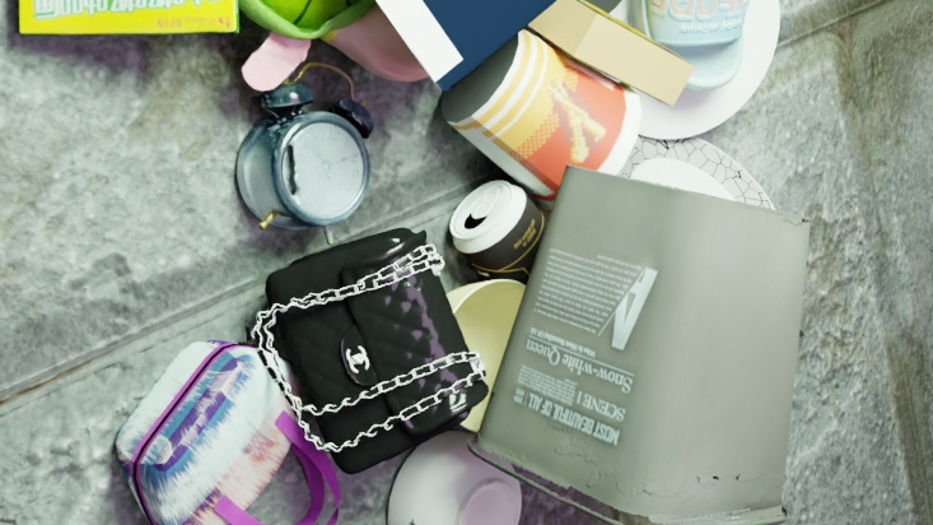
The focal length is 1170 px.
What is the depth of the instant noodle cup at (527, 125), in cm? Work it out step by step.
Endpoints: (485, 60), (618, 173)
Physical span ≈ 14.2 cm
Span in pixels = √((618 - 485)² + (173 - 60)²) = 175 px
Depth = focal length × physical span / span in pixels = 1170 × 14.2 / 175 = 94.9 cm
